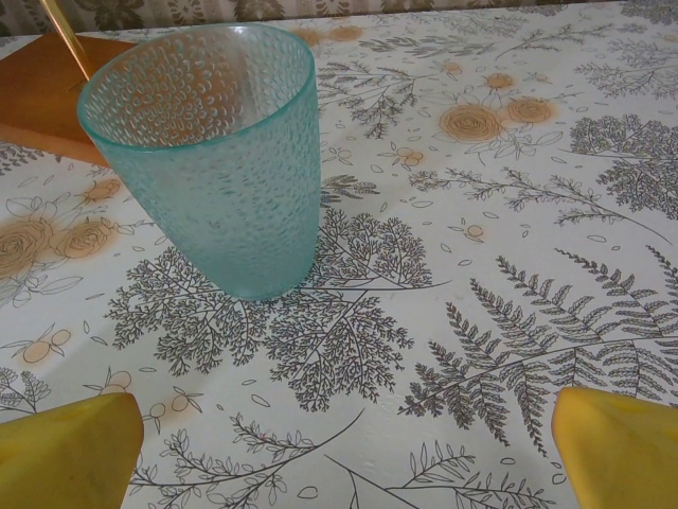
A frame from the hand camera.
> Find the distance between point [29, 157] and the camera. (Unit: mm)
279
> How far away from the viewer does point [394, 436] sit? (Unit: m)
0.15
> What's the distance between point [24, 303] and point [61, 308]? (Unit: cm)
2
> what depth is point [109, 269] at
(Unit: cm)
21
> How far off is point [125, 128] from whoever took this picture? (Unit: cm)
15
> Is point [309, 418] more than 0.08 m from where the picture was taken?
yep
